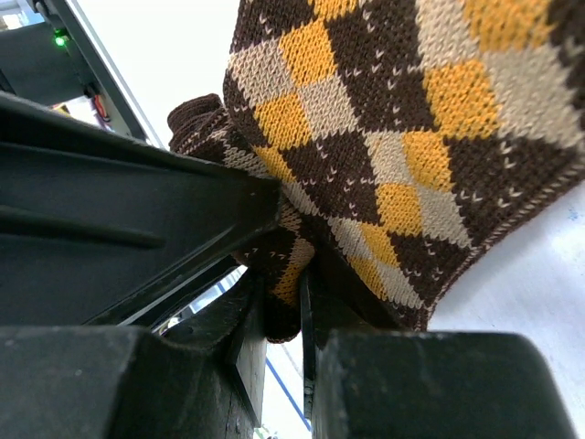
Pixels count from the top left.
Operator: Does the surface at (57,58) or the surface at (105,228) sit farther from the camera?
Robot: surface at (57,58)
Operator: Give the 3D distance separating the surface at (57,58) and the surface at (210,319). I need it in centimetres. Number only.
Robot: 32.2
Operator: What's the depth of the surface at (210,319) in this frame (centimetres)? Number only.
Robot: 8.0
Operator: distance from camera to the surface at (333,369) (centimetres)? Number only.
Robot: 3.2
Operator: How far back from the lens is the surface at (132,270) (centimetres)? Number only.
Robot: 8.2
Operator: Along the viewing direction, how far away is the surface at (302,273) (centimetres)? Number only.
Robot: 11.8
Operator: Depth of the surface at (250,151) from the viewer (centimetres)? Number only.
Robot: 10.5
